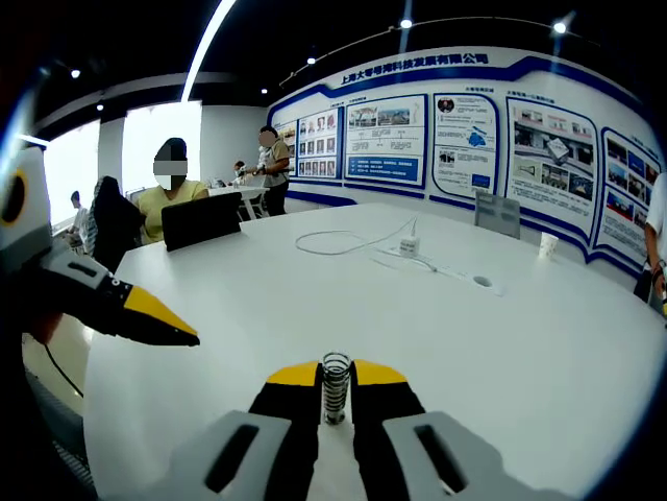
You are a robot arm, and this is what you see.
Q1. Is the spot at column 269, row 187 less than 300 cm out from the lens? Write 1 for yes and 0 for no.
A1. 1

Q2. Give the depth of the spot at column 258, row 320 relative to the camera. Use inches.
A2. about 9.6 in

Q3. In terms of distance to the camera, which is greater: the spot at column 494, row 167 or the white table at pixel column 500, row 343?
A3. the spot at column 494, row 167

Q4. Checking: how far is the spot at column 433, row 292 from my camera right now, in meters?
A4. about 0.314 m

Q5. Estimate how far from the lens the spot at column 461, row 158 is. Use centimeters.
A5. about 168.4 cm

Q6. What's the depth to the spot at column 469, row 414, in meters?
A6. about 0.123 m

